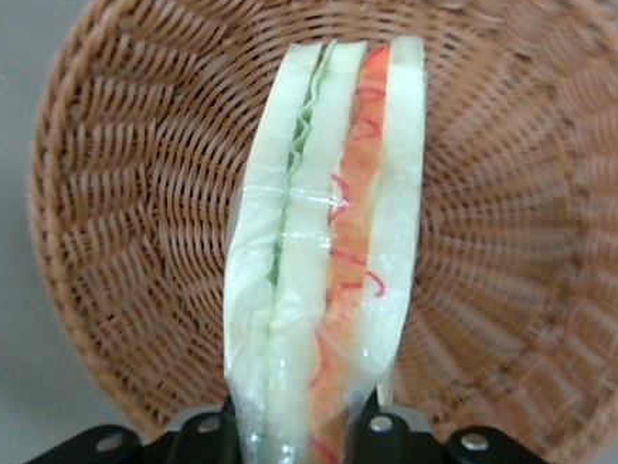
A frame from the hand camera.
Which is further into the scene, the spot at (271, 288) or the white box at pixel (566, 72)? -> The camera can't see the white box from here.
Report the depth value at the spot at (183, 366). A rough figure will do. -> 30 centimeters, roughly.
basket visible? Return a boolean. -> True
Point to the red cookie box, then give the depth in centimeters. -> The camera can't see the red cookie box from here.
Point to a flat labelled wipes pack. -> I don't see the flat labelled wipes pack anywhere in the frame.
Work out how far the sandwich at pixel (328, 283) is from the camera's viewpoint. A rough figure will do. -> It's 14 centimeters away.
